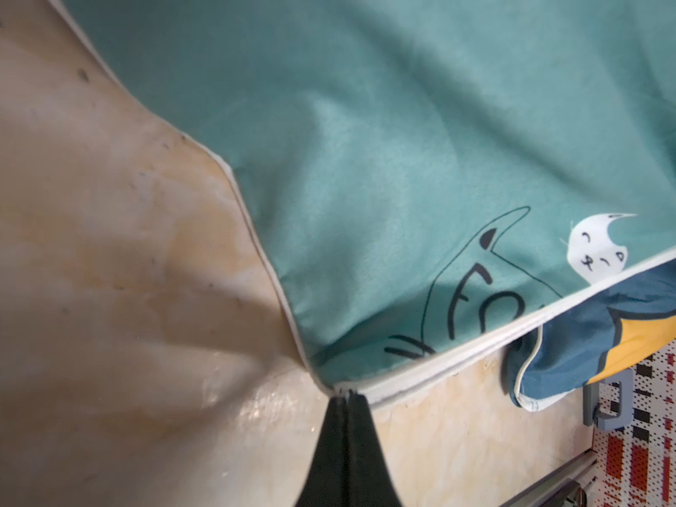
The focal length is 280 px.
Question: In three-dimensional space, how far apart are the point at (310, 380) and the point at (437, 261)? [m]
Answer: Best guess: 0.072 m.

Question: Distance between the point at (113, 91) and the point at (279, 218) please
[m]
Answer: 0.053 m

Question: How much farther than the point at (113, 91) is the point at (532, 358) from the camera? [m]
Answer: 0.160 m behind.

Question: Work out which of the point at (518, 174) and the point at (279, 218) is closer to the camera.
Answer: That's the point at (279, 218).

